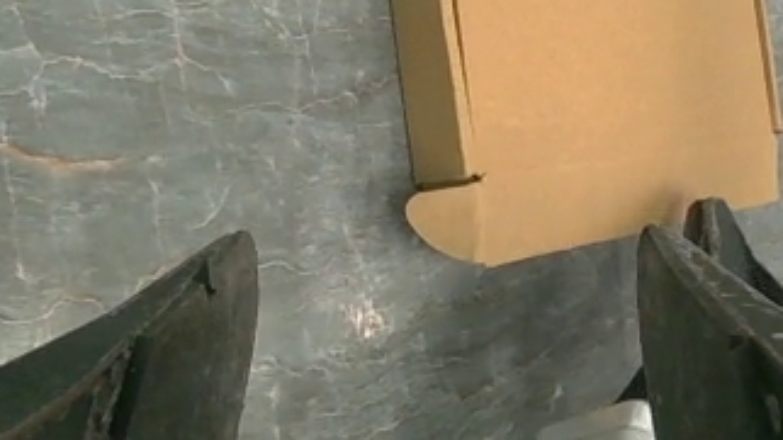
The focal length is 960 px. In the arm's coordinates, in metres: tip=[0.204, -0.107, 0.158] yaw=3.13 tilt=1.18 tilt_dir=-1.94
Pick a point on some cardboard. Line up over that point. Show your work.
Cardboard: at (592, 83)
Going straight down, the gripper lands at: (89, 284)
Offset right in the image ≈ 0.174 m
Offset up in the image ≈ 0.076 m
Image right, in the arm's axes = (cos(yaw), sin(yaw)) = (cos(3.13), sin(3.13)) = (-1.000, 0.012)
Image up, in the arm's axes = (-sin(yaw), cos(yaw)) = (-0.012, -1.000)
Move = offset right × image right + offset up × image up = 0.174 × (-1.000, 0.012) + 0.076 × (-0.012, -1.000) = (-0.175, -0.074) m
Goal = tip + move = (0.204, -0.107) + (-0.175, -0.074) = (0.029, -0.181) m
Distance to move = √((-0.175)² + (-0.074)²) = 0.190 m
Lined up before the move (within 0.02 m)? 0.190 ≥ 0.02, so no
